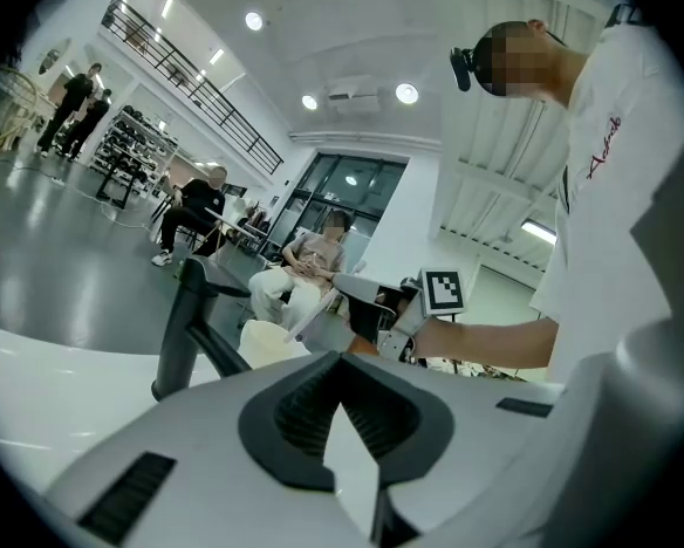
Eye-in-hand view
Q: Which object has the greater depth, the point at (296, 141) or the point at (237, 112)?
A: The point at (296, 141).
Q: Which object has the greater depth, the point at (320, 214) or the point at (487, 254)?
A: The point at (320, 214).
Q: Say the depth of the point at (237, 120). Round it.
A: The camera is 3.6 metres from the point at (237, 120).
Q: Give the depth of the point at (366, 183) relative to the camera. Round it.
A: Roughly 4.7 metres.
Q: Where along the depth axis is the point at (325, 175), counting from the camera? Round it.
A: The camera is 5.2 metres from the point at (325, 175).
